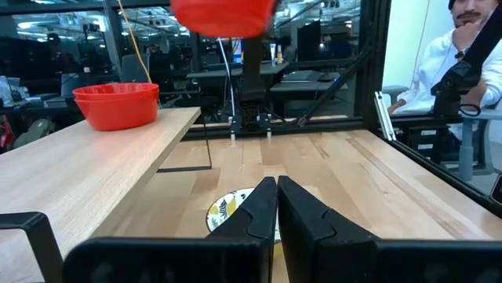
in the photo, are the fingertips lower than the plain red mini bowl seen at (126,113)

Yes.

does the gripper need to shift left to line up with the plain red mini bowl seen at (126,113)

Yes

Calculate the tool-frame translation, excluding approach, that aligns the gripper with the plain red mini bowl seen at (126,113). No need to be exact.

The sideways and vertical offset from the gripper's axis to the plain red mini bowl seen at (126,113) is 20 centimeters left and 3 centimeters down.

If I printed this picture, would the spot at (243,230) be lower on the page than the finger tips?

Yes.

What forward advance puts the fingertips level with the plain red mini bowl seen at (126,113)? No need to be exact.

Depth-wise, along the approach, the plain red mini bowl seen at (126,113) lies in front of the fingers by 26 centimeters.

